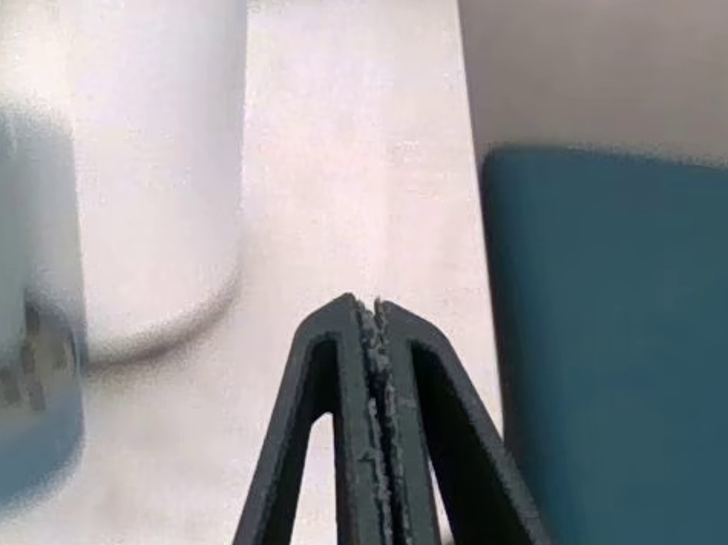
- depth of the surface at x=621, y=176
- Estimated at 1.451 m.
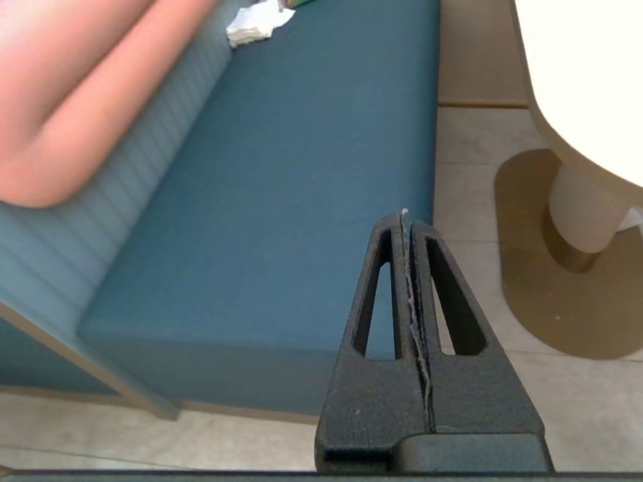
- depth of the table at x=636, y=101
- Estimated at 0.373 m.
